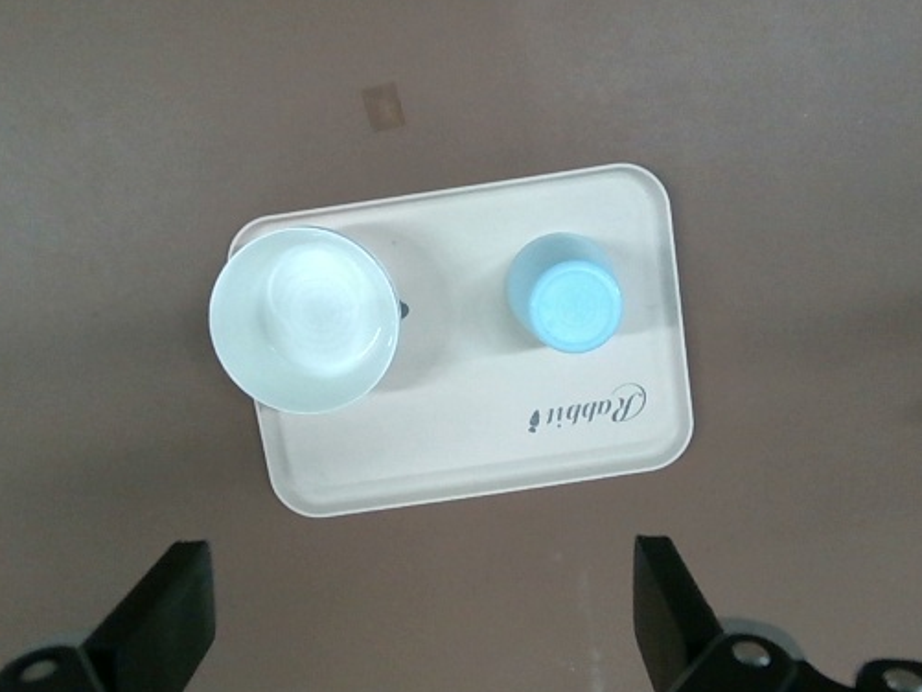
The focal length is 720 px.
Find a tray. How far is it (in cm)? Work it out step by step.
Location: (479, 411)
Endpoints: (444, 191), (489, 494)
Size in the image = √((489 − 444)² + (494 − 191)²) = 306 px
Real size ≈ 22.1 cm
Distance = focal length × real size / size in the image = 720 × 22.1 / 306 = 52.0 cm
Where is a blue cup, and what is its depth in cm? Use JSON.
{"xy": [562, 282], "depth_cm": 41.5}
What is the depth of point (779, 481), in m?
0.52
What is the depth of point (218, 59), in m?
0.48
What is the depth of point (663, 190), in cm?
48.5
